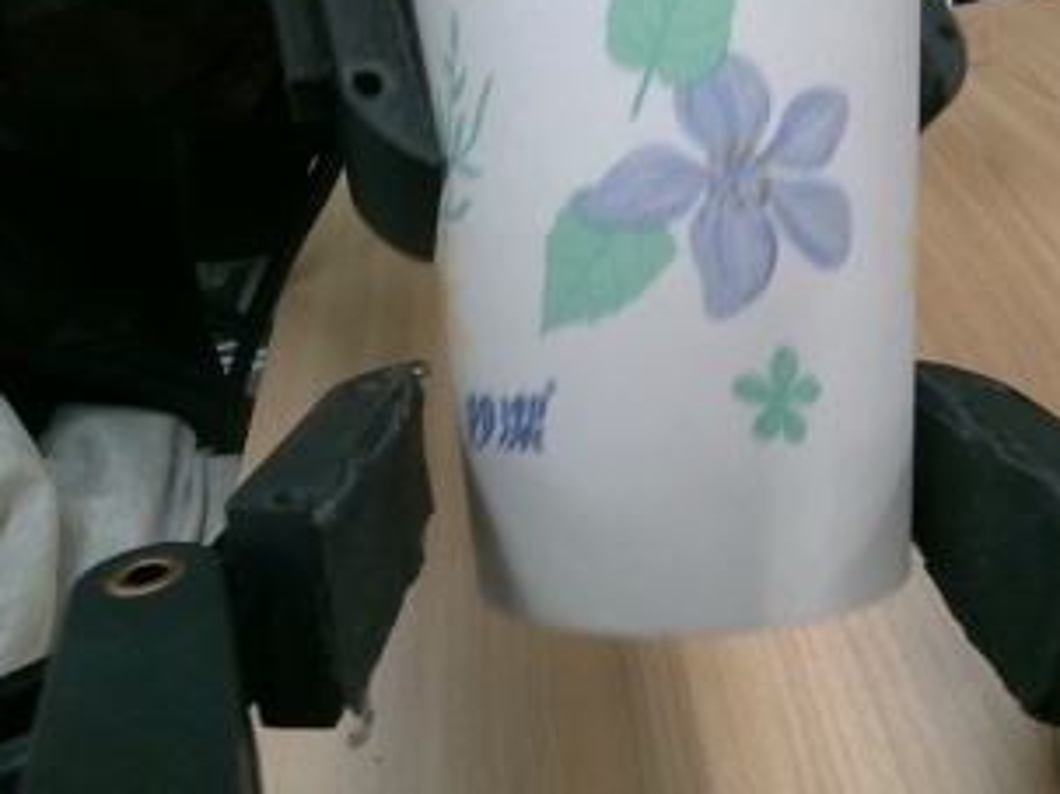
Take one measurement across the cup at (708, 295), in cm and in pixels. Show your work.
Physical size ≈ 4.9 cm
Edges: (446, 295), (911, 295)
Size in the image = 911 − 446 = 465 px
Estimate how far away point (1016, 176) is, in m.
0.35
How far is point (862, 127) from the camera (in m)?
0.07
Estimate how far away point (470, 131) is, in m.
0.07
